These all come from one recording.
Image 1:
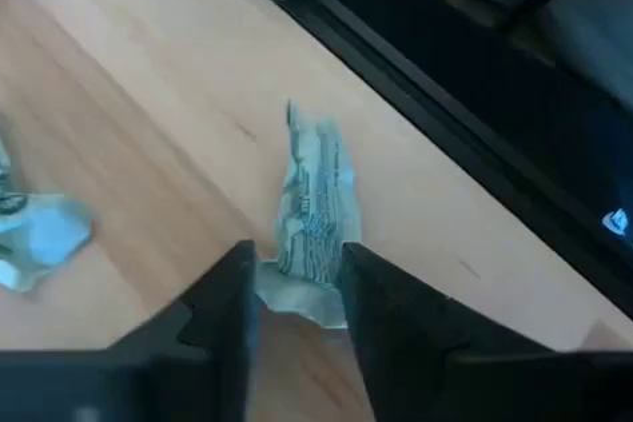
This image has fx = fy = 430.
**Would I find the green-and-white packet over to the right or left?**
left

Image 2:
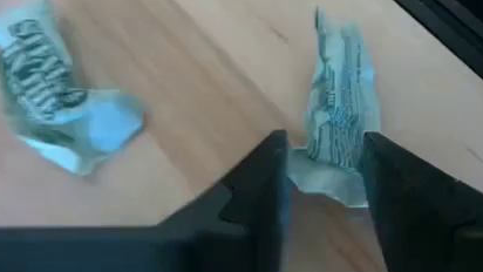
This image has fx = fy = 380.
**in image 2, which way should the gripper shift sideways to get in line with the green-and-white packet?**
left

